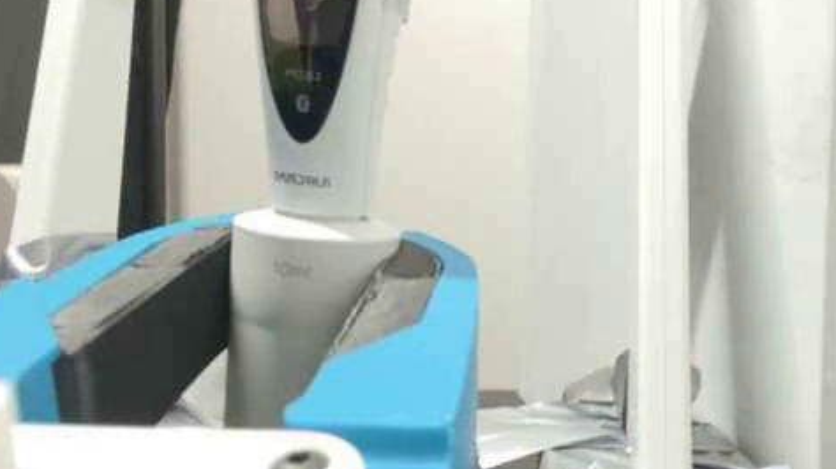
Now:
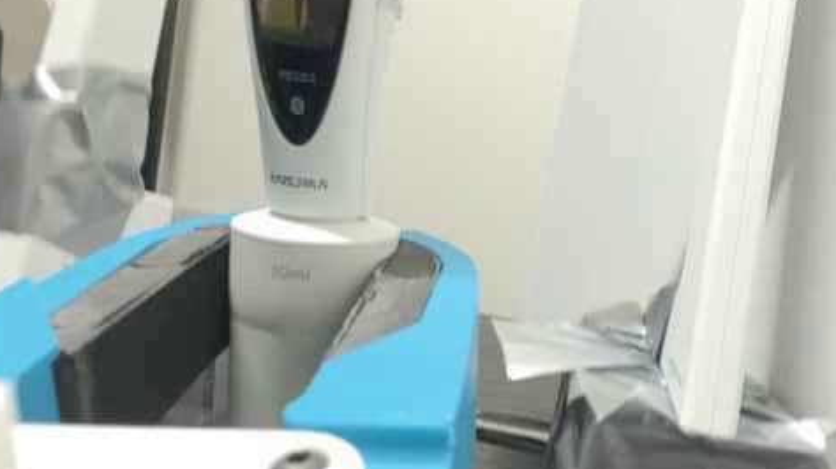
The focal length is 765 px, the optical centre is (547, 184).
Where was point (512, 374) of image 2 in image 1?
[485, 464]
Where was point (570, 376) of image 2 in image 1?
[541, 457]
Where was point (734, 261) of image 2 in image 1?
[665, 328]
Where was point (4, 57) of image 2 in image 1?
out of view
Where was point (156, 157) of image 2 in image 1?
hidden
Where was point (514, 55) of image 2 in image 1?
[491, 129]
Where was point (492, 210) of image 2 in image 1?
[494, 281]
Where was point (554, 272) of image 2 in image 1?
[542, 344]
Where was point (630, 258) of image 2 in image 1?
[602, 324]
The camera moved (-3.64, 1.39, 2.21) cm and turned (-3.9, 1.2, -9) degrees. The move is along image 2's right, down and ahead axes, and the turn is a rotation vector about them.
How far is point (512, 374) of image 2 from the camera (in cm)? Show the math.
Match in image 1: (485, 464)
Lens distortion: small
Without the rotation = (485, 464) rotated by (3.9, -1.2, 9) degrees = (432, 393)
Shift in x = 432 - 512 = -80 px
Pixels from centre = 432 - 547 = -115 px
Depth = (focal length * move right - pixels from centre * move ahead) / shift = (765 * (-3.64) - (-115) * 2.21) / (-80) = (-2784.6 - (-254.15)) / (-80) = -2530.45 / (-80) = 31.6 cm
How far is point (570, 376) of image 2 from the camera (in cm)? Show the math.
Match in image 1: (541, 457)
Lens distortion: small
Without the rotation = (541, 457) rotated by (3.9, -1.2, 9) degrees = (488, 395)
Shift in x = 488 - 570 = -82 px
Pixels from centre = 488 - 547 = -59 px
Depth = (focal length * move right - pixels from centre * move ahead) / shift = (765 * (-3.64) - (-59) * 2.21) / (-82) = (-2784.6 - (-130.39)) / (-82) = -2654.21 / (-82) = 32.4 cm
